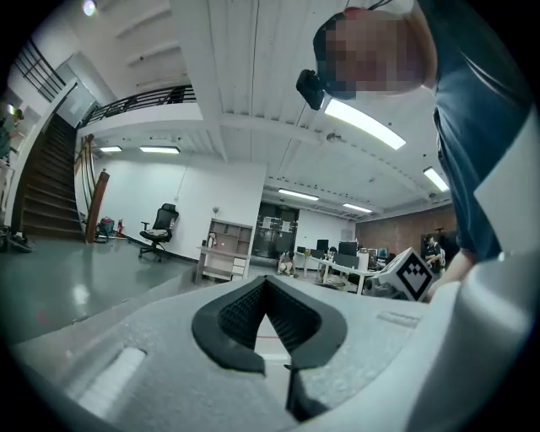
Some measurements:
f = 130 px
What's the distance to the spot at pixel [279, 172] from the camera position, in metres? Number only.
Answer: 3.403
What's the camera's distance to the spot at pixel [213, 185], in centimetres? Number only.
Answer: 279.6
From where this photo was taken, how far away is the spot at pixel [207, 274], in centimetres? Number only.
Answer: 241.9
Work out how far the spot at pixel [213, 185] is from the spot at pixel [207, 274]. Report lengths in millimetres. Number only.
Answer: 1999
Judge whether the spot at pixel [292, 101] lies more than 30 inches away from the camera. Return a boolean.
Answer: true
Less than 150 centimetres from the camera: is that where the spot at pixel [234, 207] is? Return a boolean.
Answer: false
